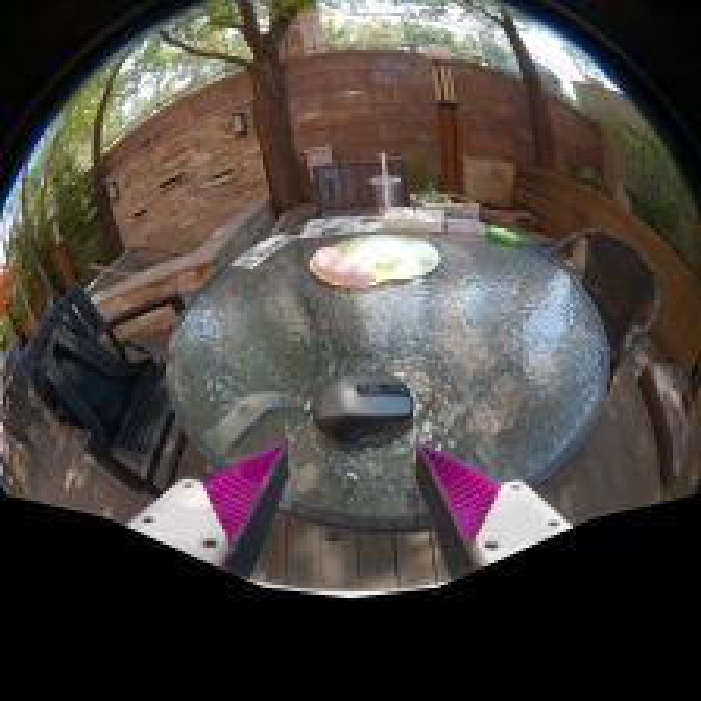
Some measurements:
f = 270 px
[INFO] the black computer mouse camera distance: 9.3 in
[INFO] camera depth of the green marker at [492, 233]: 21.4 in
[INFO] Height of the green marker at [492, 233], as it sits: 0.8 in
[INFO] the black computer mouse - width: 2.2 in
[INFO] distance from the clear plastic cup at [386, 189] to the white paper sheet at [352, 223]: 5.5 in
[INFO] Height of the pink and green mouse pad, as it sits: 1.0 in
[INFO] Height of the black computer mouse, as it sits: 1.3 in
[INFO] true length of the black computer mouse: 3.5 in
